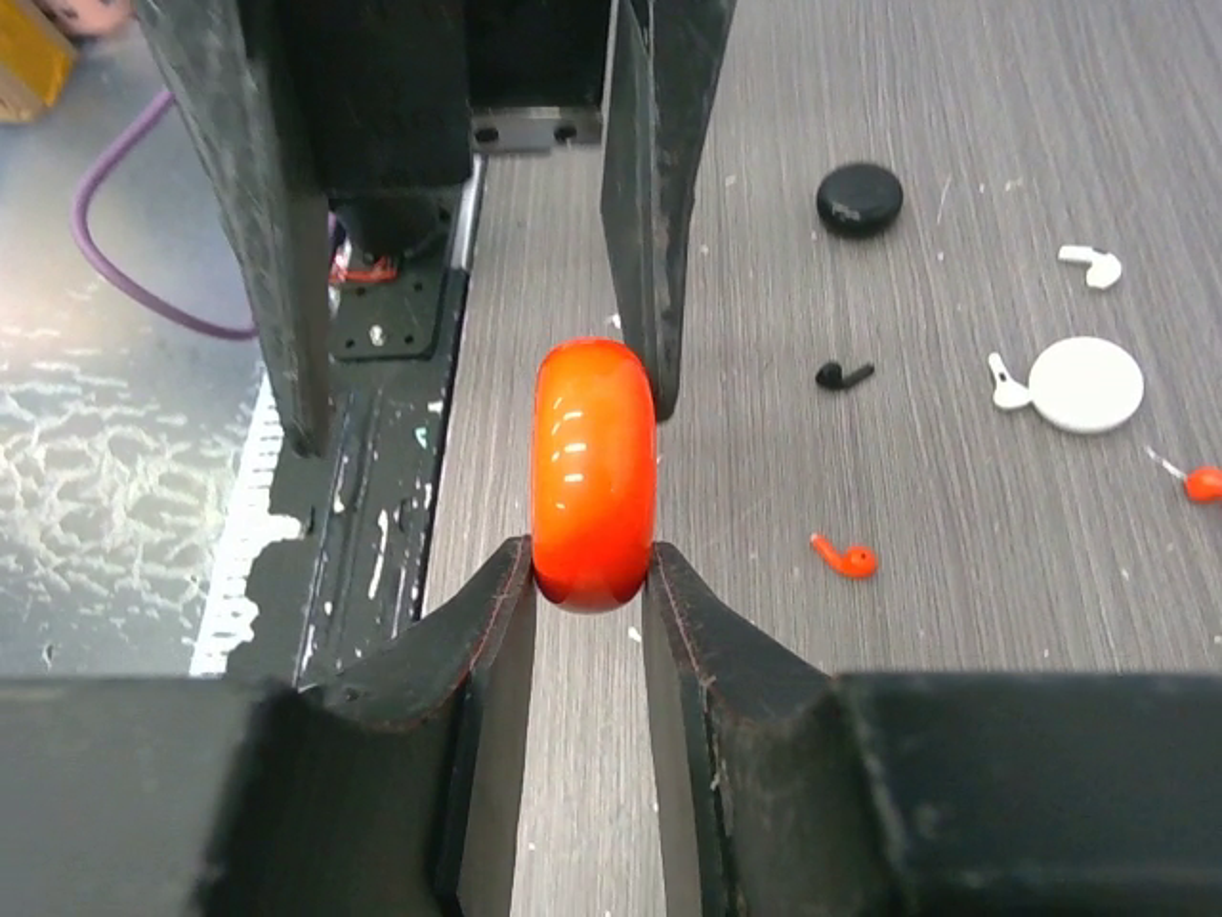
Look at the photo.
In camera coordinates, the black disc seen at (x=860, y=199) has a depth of 42.9 centimetres.
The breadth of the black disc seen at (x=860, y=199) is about 4.8 centimetres.
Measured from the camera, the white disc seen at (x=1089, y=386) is 36.4 centimetres away.
